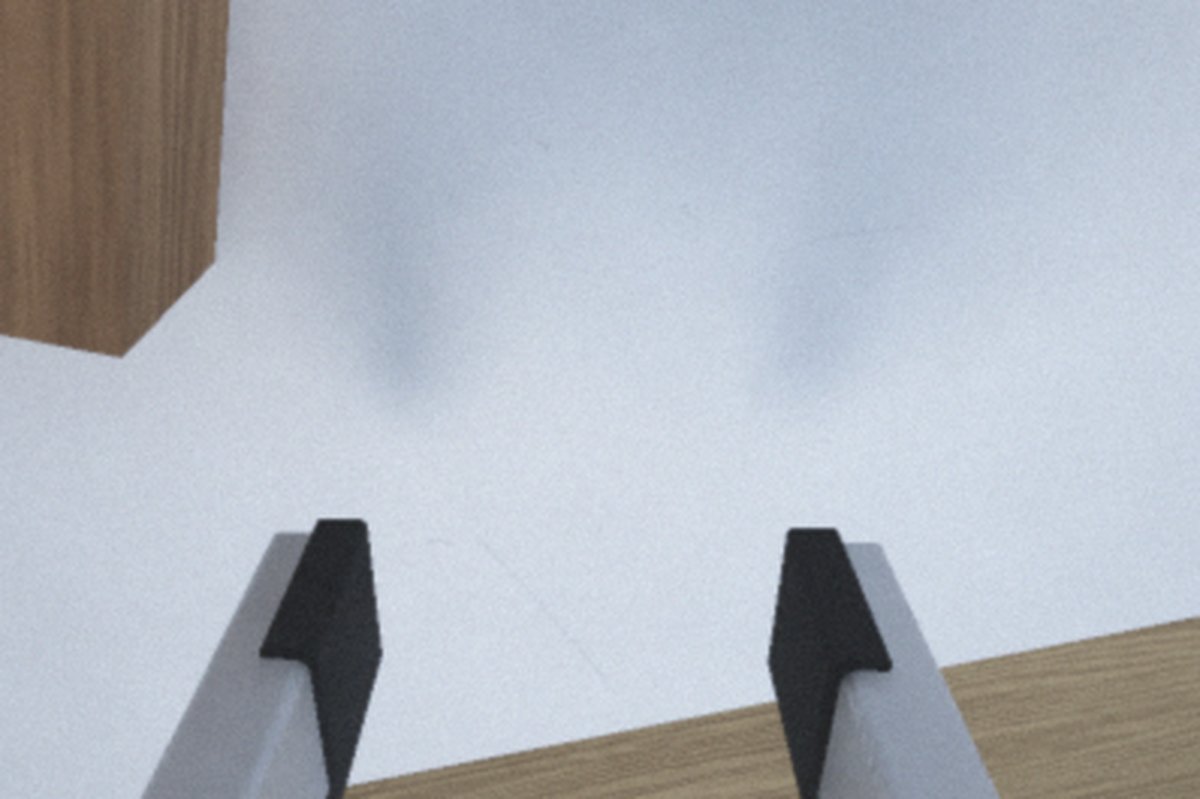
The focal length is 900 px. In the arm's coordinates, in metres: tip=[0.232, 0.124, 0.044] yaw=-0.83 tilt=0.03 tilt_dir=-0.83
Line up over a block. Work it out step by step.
Block: at (61, 88)
Spot straight below the gripper: (569, 433)
Error right in the picture ≈ -0.062 m
Error up in the picture ≈ 0.070 m
Picture right, in the arm's axes = (cos(yaw), sin(yaw)) = (cos(-0.83), sin(-0.83)) = (0.675, -0.738)
Picture up, in the arm's axes = (-sin(yaw), cos(yaw)) = (0.738, 0.675)
Move = error right · picture right + error up · picture up = -0.062 · (0.675, -0.738) + 0.070 · (0.738, 0.675) = (0.010, 0.093) m
Goal = tip + move = (0.232, 0.124) + (0.010, 0.093) = (0.242, 0.217) m
Length of the move = √(0.010² + 0.093²) = 0.094 m
Lined up already (within 0.02 m)? 0.094 ≥ 0.02, so no
